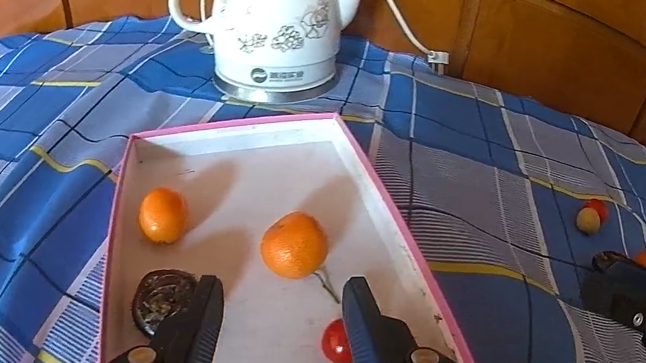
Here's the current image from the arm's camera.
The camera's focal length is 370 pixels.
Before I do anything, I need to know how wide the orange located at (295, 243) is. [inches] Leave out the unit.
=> 1.5
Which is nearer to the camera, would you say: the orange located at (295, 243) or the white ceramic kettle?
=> orange
